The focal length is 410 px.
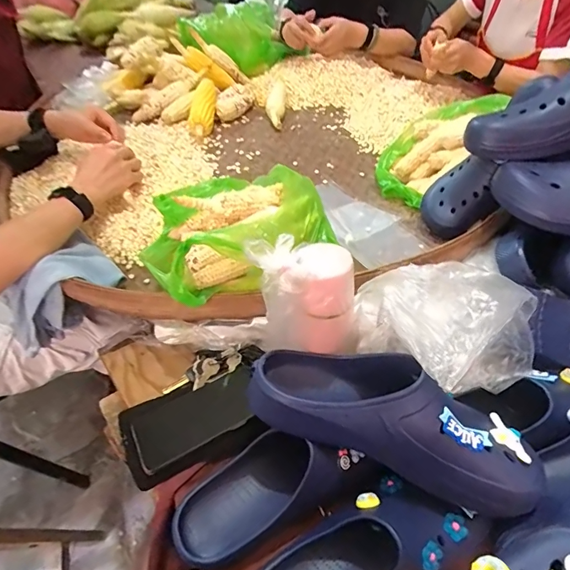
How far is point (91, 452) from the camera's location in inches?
49.84

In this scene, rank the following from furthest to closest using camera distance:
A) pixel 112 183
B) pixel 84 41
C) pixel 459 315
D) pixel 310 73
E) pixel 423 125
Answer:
pixel 84 41
pixel 310 73
pixel 423 125
pixel 112 183
pixel 459 315

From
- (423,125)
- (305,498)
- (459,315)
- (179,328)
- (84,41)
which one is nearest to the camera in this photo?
(459,315)

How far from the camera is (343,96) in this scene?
123.1 cm

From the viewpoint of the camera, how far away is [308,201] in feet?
2.095

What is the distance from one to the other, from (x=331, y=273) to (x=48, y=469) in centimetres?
102.7

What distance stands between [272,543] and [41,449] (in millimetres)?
1198

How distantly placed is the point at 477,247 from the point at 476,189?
0.103 meters

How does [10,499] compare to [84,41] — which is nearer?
[10,499]

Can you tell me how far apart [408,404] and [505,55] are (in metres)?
1.186

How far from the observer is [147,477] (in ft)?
1.612

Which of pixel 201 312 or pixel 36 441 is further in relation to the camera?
pixel 36 441

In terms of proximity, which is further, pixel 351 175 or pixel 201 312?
pixel 351 175

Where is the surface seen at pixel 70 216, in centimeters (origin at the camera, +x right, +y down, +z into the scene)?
(-37.6, -12.0, 74.8)

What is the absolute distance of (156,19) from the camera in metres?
1.421

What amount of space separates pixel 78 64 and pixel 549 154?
76.85 inches

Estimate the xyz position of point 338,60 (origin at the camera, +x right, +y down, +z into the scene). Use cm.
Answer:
(17.5, -71.5, 133.5)

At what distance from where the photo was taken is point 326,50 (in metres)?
1.336

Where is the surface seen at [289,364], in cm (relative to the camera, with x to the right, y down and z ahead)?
(0.6, 9.4, 47.8)

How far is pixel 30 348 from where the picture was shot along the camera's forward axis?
739 millimetres

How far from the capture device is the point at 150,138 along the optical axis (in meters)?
1.055

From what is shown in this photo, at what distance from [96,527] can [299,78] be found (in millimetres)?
1387

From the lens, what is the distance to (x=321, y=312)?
427 millimetres
